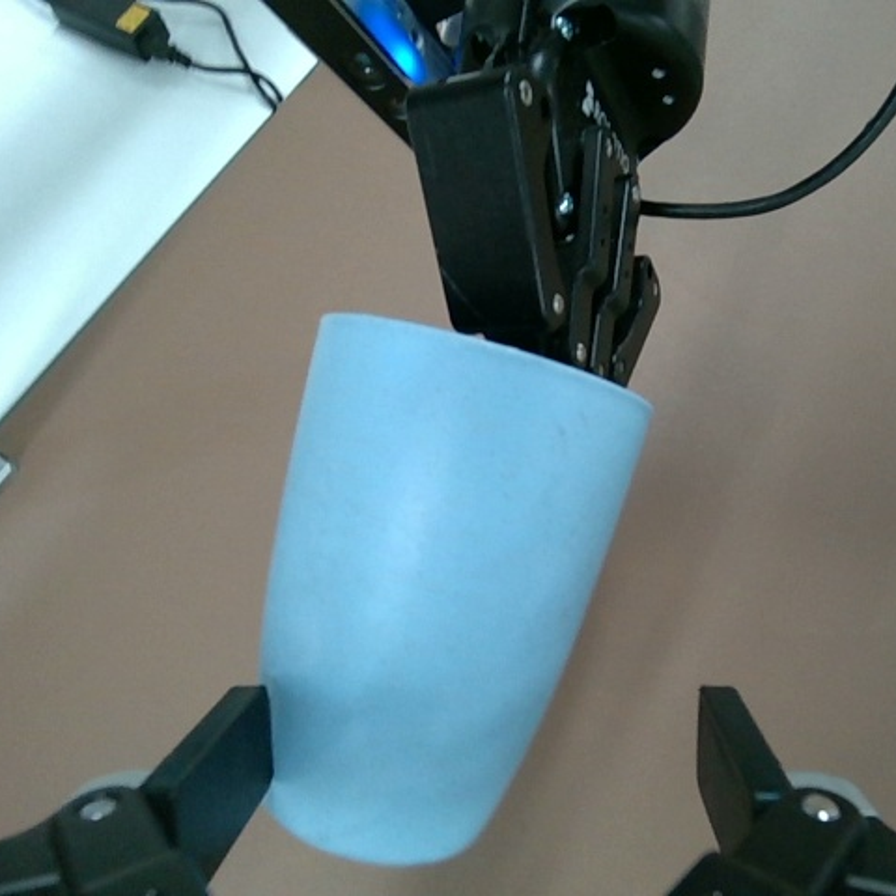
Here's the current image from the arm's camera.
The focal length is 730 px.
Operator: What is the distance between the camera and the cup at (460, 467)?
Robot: 14.4 cm
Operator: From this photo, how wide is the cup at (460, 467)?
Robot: 7.1 cm
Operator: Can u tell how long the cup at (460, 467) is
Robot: 11.6 cm
